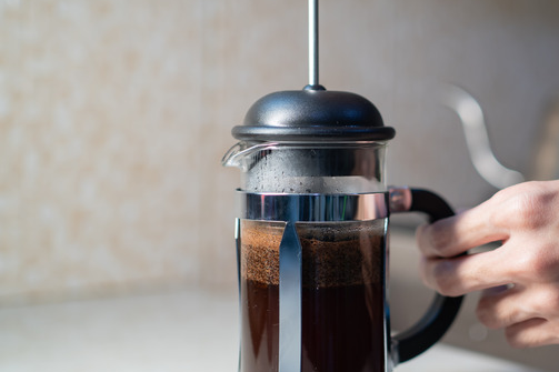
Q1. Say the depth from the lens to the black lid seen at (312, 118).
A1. 0.663 m

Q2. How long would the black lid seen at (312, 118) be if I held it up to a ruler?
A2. 0.089 m

